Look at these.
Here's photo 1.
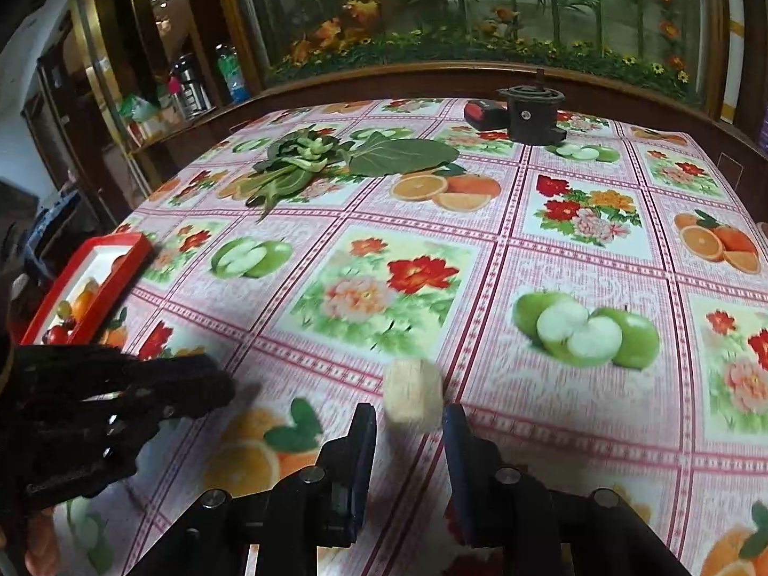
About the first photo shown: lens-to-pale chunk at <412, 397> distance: 5.2 inches.
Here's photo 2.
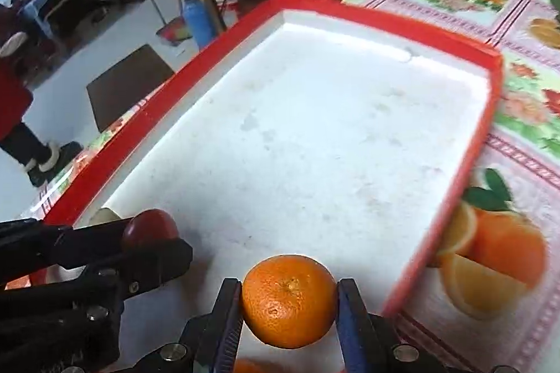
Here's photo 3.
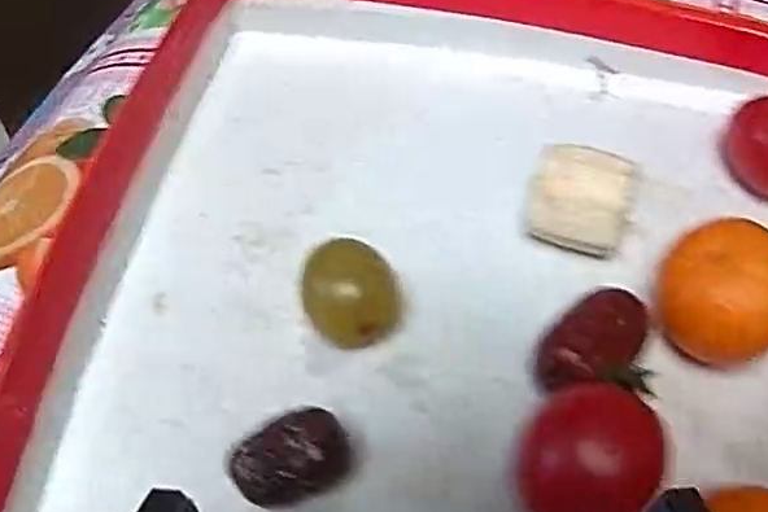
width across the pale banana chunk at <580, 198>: 1.1 inches.
